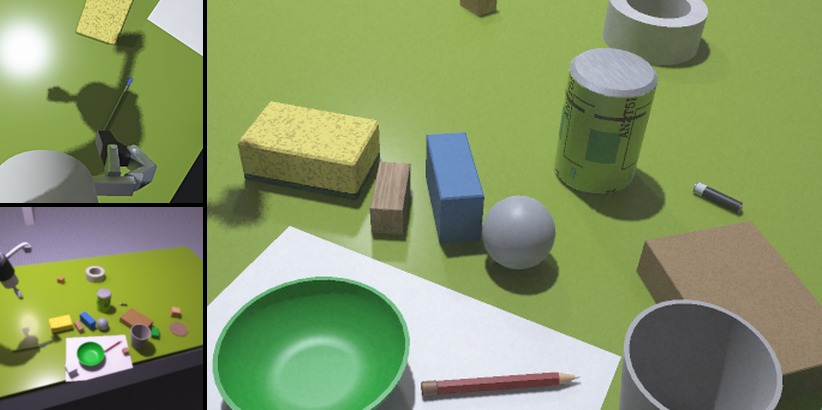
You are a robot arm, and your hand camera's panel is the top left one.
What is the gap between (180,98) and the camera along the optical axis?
0.44m

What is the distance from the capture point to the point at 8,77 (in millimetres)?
375

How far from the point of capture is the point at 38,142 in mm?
415

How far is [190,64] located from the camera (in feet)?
1.41

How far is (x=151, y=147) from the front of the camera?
0.46 meters

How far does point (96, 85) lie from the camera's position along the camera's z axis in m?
0.41

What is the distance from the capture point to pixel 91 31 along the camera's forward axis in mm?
345
